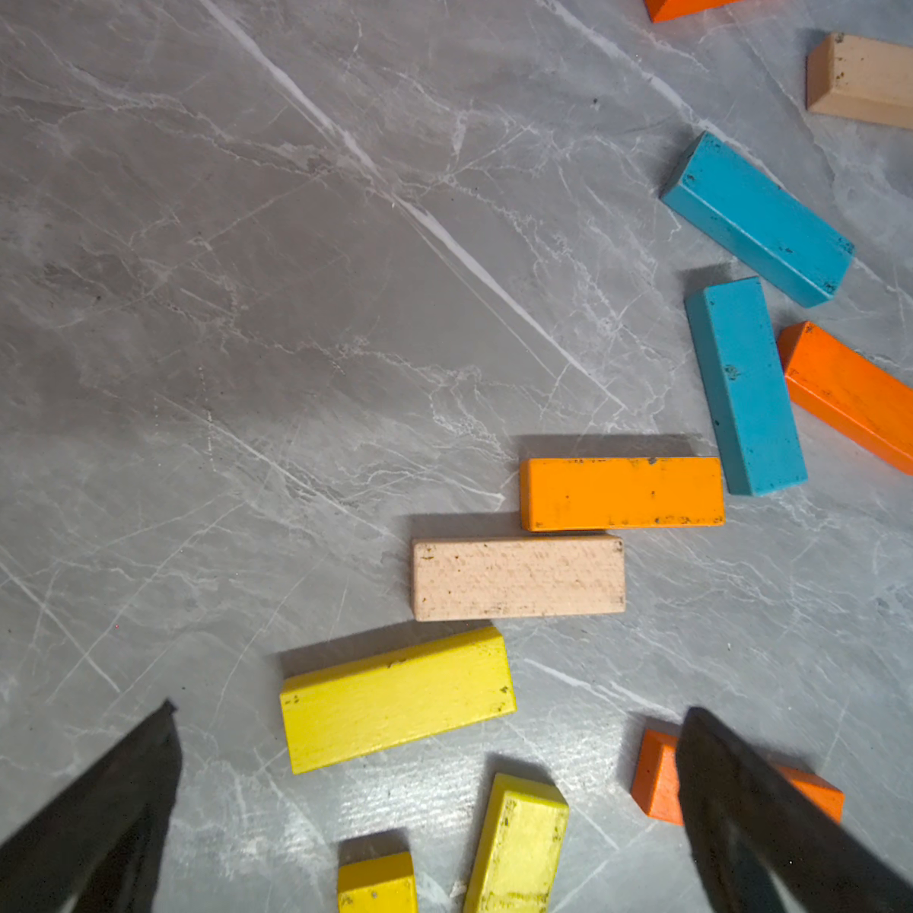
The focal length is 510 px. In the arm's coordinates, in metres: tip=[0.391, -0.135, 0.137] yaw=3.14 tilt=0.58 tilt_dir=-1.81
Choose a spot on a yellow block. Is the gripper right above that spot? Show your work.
Yellow block: at (354, 708)
Spot straight below the gripper: (391, 608)
Offset right in the picture: about -0.015 m
Offset up in the picture: about -0.032 m
Picture right, in the arm's axes = (cos(yaw), sin(yaw)) = (cos(3.14), sin(3.14)) = (-1.000, 0.002)
Picture up, in the arm's axes = (-sin(yaw), cos(yaw)) = (-0.002, -1.000)
Move = offset right * picture right + offset up * picture up = -0.015 * (-1.000, 0.002) + (-0.032) * (-0.002, -1.000) = (0.015, 0.032) m
Goal = tip + move = (0.391, -0.135) + (0.015, 0.032) = (0.406, -0.103) m
Length of the move = sqrt(0.015^2 + 0.032^2) = 0.035 m
Lined up (within 0.02 m)? 0.035 >= 0.02, so no
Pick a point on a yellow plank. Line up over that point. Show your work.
Yellow plank: at (380, 873)
Spot straight below the gripper: (391, 608)
Offset right in the picture: about -0.005 m
Offset up in the picture: about -0.092 m
Picture right, in the arm's axes = (cos(yaw), sin(yaw)) = (cos(3.14), sin(3.14)) = (-1.000, 0.002)
Picture up, in the arm's axes = (-sin(yaw), cos(yaw)) = (-0.002, -1.000)
Move = offset right * picture right + offset up * picture up = -0.005 * (-1.000, 0.002) + (-0.092) * (-0.002, -1.000) = (0.005, 0.092) m
Goal = tip + move = (0.391, -0.135) + (0.005, 0.092) = (0.396, -0.043) m
Length of the move = sqrt(0.005^2 + 0.092^2) = 0.092 m
Lined up before the move (within 0.02 m)? 0.092 >= 0.02, so no
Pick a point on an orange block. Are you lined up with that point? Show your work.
Orange block: at (841, 388)
Spot straight below the gripper: (391, 608)
Offset right in the picture: about 0.205 m
Offset up in the picture: about 0.087 m
Picture right, in the arm's axes = (cos(yaw), sin(yaw)) = (cos(3.14), sin(3.14)) = (-1.000, 0.002)
Picture up, in the arm's axes = (-sin(yaw), cos(yaw)) = (-0.002, -1.000)
Move = offset right * picture right + offset up * picture up = 0.205 * (-1.000, 0.002) + 0.087 * (-0.002, -1.000) = (-0.205, -0.087) m
Goal = tip + move = (0.391, -0.135) + (-0.205, -0.087) = (0.186, -0.222) m
Length of the move = sqrt((-0.205)^2 + (-0.087)^2) = 0.223 m
Lined up (within 0.02 m)? 0.223 >= 0.02, so no
